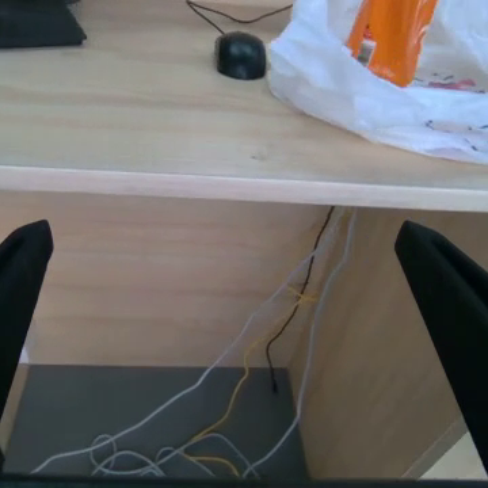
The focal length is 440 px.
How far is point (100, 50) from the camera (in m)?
0.446
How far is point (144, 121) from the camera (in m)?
0.355
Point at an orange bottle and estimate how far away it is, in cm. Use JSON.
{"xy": [387, 38], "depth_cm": 37.9}
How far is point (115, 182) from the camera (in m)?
0.303
